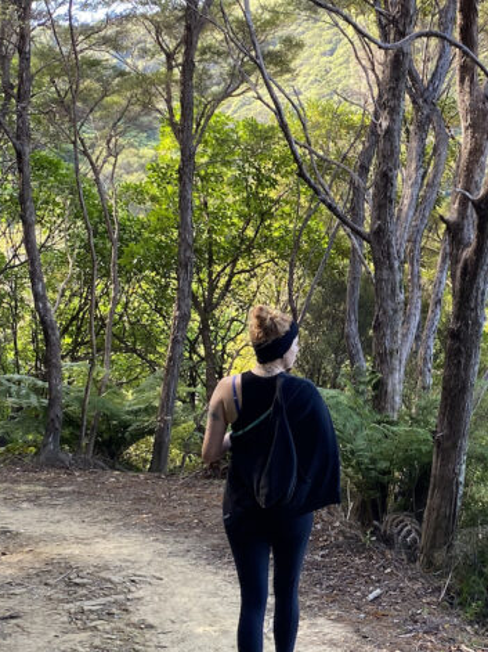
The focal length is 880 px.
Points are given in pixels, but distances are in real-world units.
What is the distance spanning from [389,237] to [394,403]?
1.40 m

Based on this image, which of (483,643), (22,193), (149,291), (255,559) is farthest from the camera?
(149,291)

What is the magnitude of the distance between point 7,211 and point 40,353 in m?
3.65

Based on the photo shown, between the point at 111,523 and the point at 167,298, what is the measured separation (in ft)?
34.1

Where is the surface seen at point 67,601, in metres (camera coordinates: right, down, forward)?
(-0.99, 1.57, 5.27)

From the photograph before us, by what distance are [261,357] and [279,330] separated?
143mm

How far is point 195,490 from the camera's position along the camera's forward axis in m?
9.37

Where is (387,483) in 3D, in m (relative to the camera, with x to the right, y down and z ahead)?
(1.08, 1.18, 6.57)

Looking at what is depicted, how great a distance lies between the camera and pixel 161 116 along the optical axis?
1641 cm

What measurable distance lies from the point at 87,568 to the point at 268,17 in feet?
38.0

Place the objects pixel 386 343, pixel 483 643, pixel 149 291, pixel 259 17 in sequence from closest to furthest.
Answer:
1. pixel 483 643
2. pixel 386 343
3. pixel 259 17
4. pixel 149 291

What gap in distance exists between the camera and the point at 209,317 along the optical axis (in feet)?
57.8

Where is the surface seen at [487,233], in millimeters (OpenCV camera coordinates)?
(1419, -540, 5015)

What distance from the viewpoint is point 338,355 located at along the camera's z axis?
17304 millimetres

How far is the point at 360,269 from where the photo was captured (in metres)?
11.0

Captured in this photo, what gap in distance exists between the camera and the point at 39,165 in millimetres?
16642

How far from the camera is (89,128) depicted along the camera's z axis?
16227mm

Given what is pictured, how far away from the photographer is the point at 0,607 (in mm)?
5145

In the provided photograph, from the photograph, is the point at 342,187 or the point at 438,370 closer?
the point at 438,370

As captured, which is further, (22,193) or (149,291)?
(149,291)

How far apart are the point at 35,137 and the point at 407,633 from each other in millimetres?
10111

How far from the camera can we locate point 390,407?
7.31 meters

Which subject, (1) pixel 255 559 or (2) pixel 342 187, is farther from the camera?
(2) pixel 342 187
